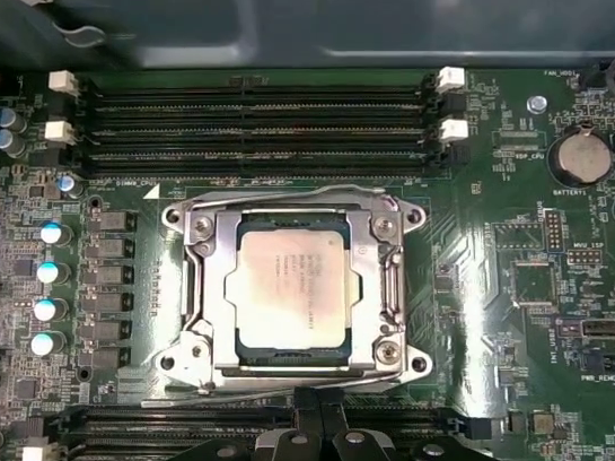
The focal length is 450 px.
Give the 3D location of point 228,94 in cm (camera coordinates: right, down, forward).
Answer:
(-3.2, -5.5, 18.0)

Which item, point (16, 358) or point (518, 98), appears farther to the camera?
point (518, 98)

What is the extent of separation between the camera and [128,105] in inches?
7.06

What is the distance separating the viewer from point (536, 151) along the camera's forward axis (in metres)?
0.18

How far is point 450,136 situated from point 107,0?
12.8cm

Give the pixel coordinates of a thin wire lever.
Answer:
(270, 196)

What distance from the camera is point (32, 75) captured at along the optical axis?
0.18m

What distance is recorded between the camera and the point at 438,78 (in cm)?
17.1

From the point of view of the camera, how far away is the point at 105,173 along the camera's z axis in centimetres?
17.4

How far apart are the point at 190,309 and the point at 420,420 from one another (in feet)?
0.31

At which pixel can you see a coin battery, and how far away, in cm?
(580, 157), 17.7 cm

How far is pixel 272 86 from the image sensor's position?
182mm

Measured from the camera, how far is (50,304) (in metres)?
0.16

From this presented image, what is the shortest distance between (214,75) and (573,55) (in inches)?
5.71

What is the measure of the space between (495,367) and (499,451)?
3.0 centimetres

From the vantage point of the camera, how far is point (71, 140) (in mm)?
165

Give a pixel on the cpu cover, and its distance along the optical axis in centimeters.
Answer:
[199, 288], 16.6 centimeters

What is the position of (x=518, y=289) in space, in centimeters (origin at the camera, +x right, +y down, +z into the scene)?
(8.1, 2.3, 17.4)
